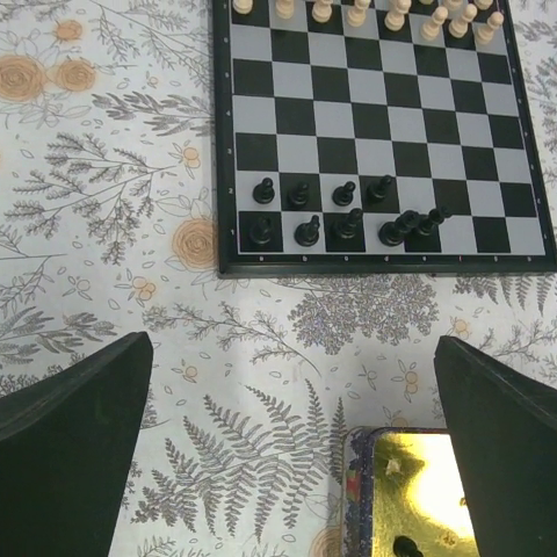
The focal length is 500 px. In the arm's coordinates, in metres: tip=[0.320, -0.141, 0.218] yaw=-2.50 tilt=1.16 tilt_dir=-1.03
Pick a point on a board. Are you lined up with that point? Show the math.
Board: pixel (363, 103)
Going straight down, the gripper lands at: (228, 390)
Error right in the image ≈ 0.097 m
Error up in the image ≈ 0.231 m
Image right, in the arm's axes = (cos(yaw), sin(yaw)) = (cos(-2.50), sin(-2.50)) = (-0.801, -0.598)
Image up, in the arm's axes = (-sin(yaw), cos(yaw)) = (0.598, -0.801)
Move = error right × image right + error up × image up = 0.097 × (-0.801, -0.598) + 0.231 × (0.598, -0.801) = (0.060, -0.243) m
Goal = tip + move = (0.320, -0.141) + (0.060, -0.243) = (0.380, -0.384) m
Length of the move = √(0.060² + (-0.243)²) = 0.250 m
Lined up (within 0.02 m)? 0.250 ≥ 0.02, so no
